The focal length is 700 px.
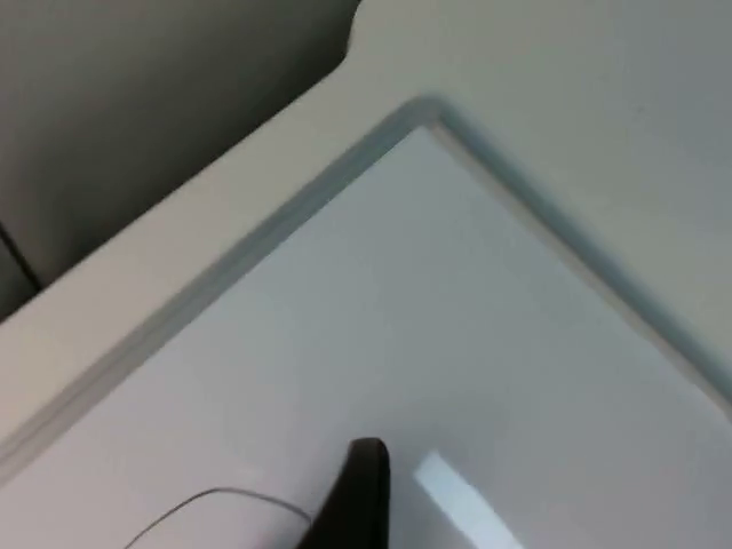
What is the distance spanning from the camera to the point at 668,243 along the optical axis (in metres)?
0.486

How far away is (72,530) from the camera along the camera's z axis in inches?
14.17

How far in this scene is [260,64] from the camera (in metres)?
0.524

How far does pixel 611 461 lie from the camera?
419 mm

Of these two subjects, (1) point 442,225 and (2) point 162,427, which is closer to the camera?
(2) point 162,427

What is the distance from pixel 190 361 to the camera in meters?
0.398

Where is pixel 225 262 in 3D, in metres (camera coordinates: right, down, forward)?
(-0.086, -0.015, 0.422)

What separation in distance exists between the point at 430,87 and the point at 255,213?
0.161m

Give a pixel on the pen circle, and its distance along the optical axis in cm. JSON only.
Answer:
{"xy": [219, 499], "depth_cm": 37.5}

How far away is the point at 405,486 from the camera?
394mm

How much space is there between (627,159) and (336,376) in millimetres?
267

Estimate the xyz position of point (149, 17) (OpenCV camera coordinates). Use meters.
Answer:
(-0.124, -0.151, 0.397)

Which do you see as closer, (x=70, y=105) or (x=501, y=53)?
(x=70, y=105)

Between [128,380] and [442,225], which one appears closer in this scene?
[128,380]

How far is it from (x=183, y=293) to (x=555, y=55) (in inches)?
12.79

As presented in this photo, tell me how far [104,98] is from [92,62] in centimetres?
3.5

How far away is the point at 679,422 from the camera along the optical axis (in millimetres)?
435

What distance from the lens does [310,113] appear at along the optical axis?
1.563ft
